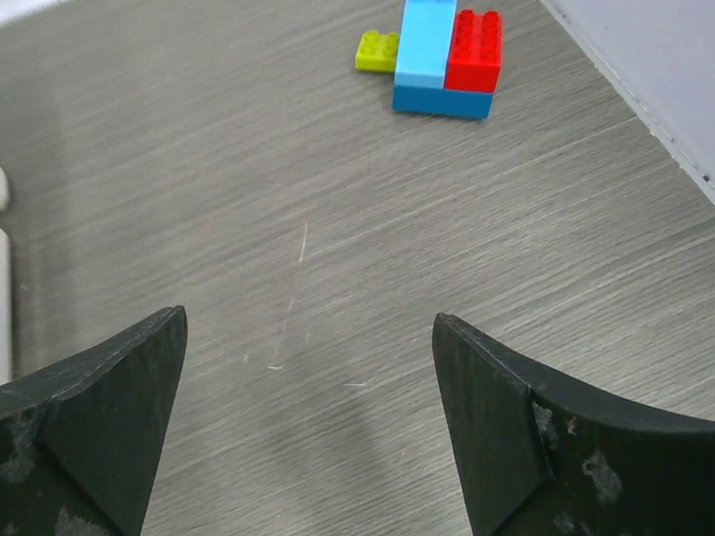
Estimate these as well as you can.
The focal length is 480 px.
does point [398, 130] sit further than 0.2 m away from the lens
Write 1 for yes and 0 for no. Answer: 1
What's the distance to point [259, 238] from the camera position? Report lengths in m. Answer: Roughly 0.312 m.
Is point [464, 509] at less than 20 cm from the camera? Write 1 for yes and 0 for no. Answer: 0
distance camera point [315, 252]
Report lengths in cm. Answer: The camera is 30.6 cm from point [315, 252].
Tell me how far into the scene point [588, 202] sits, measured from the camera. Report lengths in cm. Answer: It's about 31.3 cm away.
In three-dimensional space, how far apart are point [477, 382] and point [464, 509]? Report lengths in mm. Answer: It comes to 170 mm.
